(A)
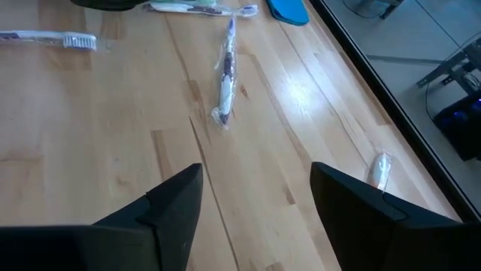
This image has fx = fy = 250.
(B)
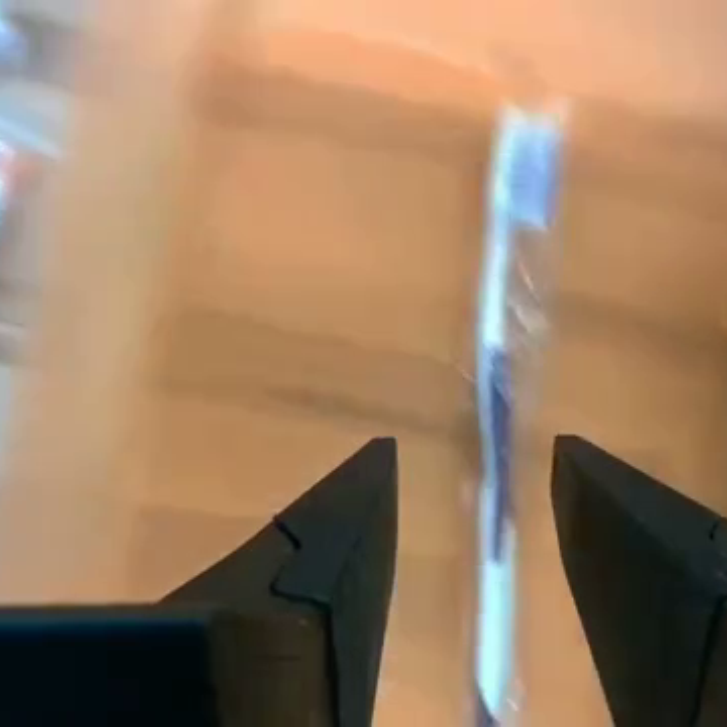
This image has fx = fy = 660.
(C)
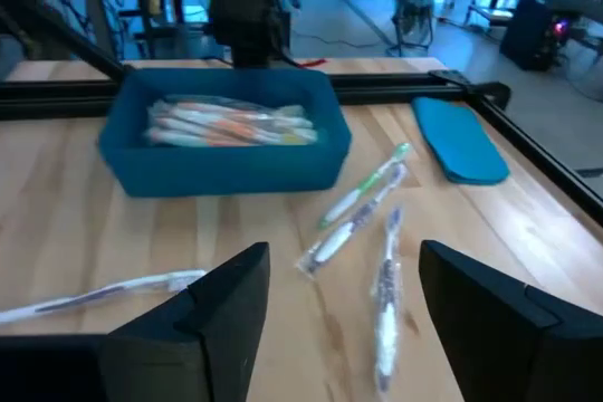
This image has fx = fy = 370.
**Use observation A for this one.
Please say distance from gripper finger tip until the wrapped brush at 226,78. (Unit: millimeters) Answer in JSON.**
{"estimate_mm": 222}

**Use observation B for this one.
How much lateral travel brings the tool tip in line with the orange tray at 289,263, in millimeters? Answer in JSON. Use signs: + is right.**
{"right_mm": -49}

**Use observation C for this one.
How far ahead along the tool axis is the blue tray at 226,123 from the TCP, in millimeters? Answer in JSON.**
{"estimate_mm": 339}

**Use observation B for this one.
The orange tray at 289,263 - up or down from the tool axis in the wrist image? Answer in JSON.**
{"estimate": "up"}

